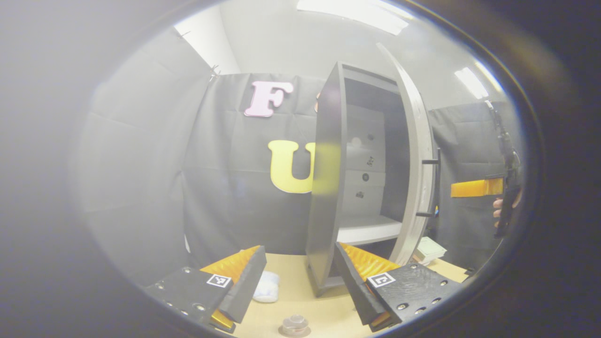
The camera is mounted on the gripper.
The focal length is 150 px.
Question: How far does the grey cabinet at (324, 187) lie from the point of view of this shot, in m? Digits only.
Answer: 0.497

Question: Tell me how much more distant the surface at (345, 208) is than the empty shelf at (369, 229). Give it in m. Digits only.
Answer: 0.195

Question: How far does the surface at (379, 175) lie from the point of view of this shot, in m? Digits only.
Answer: 0.720

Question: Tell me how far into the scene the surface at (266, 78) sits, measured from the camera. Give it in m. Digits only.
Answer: 0.891

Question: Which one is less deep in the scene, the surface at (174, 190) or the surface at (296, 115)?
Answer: surface at (174, 190)

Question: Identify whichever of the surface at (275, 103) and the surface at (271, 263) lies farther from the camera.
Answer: surface at (275, 103)

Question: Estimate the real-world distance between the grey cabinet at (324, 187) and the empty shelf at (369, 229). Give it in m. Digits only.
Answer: 0.272

